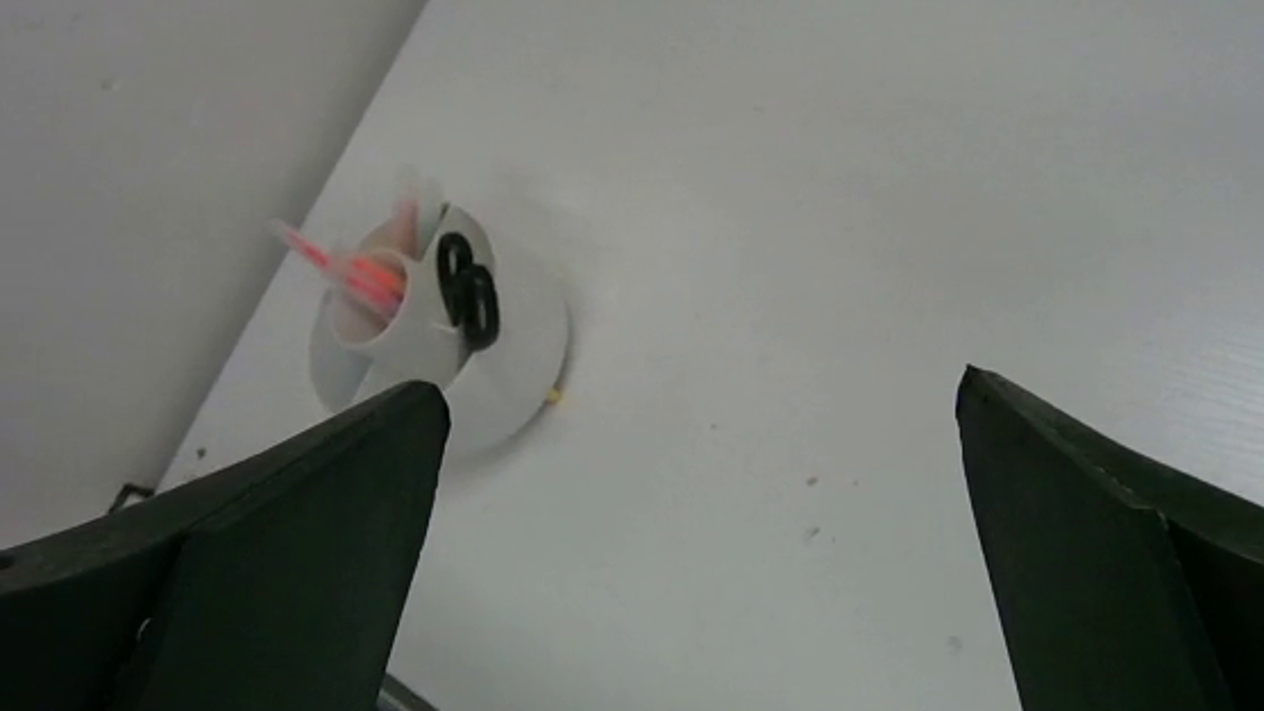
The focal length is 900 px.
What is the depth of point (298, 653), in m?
0.10
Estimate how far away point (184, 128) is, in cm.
69.6
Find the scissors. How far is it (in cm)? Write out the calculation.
Pixel: (466, 285)
Edge pixels: (451, 231), (485, 349)
Size in pixels = sqrt((485 - 451)^2 + (349 - 231)^2) = 123 px
Physical size ≈ 6.5 cm
Depth = focal length * physical size / size in pixels = 900 * 6.5 / 123 = 47.6 cm
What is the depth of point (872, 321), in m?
0.50
